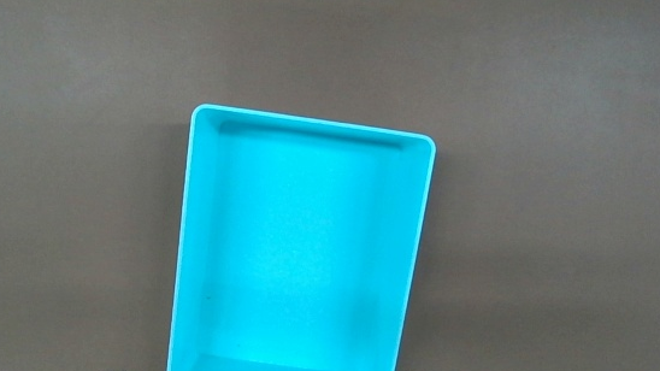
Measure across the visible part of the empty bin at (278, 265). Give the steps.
True size ≈ 24.3 cm
Opposite edges: (178, 252), (411, 283)
Apparent size = sqrt((411 - 178)^2 + (283 - 252)^2) = 235 px
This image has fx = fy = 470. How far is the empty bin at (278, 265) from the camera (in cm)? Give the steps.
Depth = focal length * true size / apparent size = 470 * 24.3 / 235 = 48.6 cm
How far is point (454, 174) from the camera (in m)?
0.550
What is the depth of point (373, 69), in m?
0.532
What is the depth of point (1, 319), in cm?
58.1
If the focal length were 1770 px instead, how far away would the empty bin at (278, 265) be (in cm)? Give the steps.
Depth = focal length * true size / apparent size = 1770 * 24.3 / 235 = 183.0 cm
